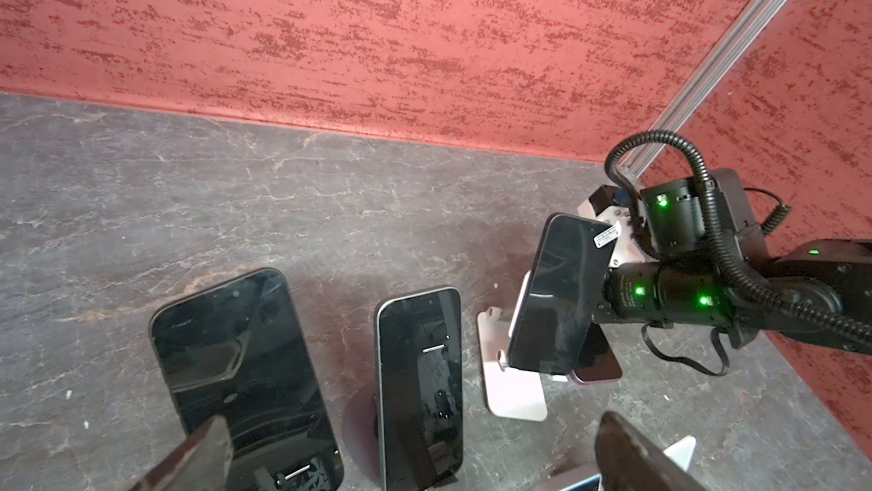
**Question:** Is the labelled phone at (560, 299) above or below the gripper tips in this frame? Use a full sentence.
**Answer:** The labelled phone at (560, 299) appears above the gripper tips in the frame.

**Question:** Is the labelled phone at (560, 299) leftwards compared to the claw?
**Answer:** no

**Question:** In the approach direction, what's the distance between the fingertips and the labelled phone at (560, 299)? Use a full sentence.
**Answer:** Only counting the approach direction, the labelled phone at (560, 299) is forward of the fingertip plane by 21.5 centimetres.

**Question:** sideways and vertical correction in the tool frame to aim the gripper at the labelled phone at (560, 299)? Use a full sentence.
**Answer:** The gripper should go 13.8 centimetres to the right and 12.6 centimetres down.

